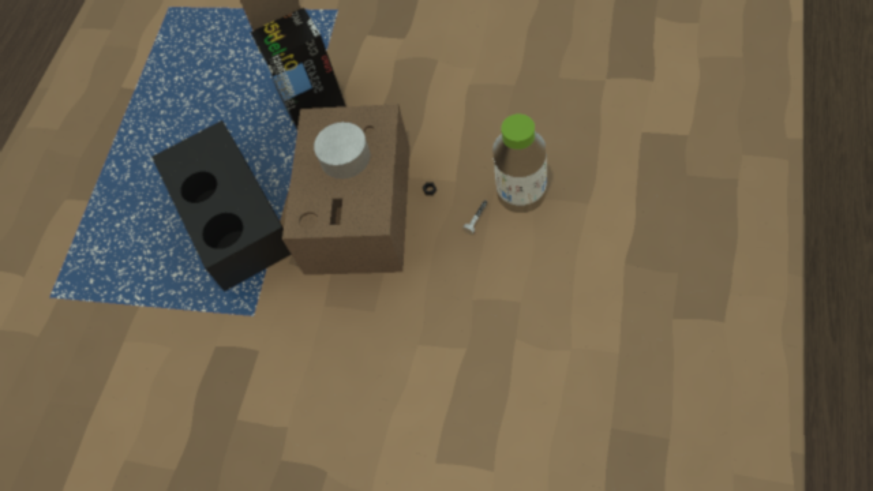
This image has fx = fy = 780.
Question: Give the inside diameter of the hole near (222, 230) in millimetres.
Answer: 41 mm

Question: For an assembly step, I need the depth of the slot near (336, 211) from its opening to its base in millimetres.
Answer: 18 mm

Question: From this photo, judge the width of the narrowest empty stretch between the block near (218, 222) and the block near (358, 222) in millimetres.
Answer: 10 mm

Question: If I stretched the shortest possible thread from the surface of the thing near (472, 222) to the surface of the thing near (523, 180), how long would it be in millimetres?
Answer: 12 mm

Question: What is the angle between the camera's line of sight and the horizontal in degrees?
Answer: 61 degrees

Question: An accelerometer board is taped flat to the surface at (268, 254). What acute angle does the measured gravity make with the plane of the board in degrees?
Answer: 0 degrees

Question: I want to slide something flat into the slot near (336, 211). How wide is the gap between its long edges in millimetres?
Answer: 10 mm

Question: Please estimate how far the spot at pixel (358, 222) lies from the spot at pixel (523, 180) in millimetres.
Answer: 159 mm

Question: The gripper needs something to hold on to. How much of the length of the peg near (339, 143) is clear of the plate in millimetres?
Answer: 24 mm

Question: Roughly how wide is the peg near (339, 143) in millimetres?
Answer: 48 mm

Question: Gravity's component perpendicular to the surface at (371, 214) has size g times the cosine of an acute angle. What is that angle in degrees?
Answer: 0 degrees

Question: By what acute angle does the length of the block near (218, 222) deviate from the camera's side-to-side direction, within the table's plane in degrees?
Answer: 60 degrees

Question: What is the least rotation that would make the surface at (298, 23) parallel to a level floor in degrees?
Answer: 0 degrees

